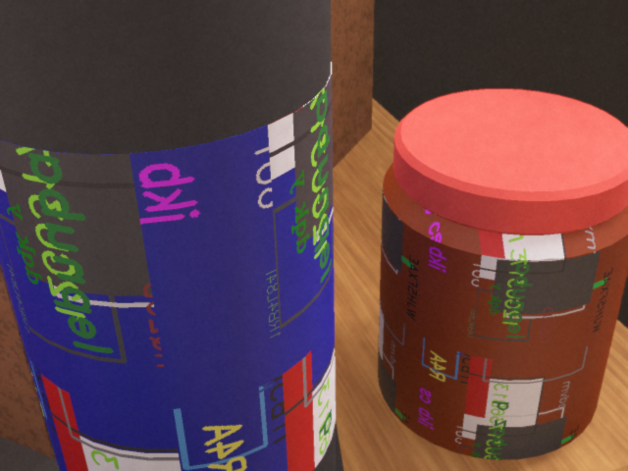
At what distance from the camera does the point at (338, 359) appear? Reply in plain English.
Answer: Roughly 340 mm.
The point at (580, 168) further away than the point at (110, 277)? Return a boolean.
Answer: True
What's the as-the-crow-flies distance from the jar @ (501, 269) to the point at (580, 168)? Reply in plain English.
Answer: ~38 mm
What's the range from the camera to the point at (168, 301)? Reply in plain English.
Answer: It's about 181 mm away.
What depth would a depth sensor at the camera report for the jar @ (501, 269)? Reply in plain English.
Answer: Estimated at 242 mm.
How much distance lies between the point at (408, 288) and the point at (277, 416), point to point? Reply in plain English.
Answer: Somewhere around 74 mm.
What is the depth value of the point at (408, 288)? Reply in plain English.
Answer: It's roughly 267 mm from the lens.
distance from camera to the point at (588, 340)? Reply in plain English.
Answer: The camera is 264 mm from the point at (588, 340).
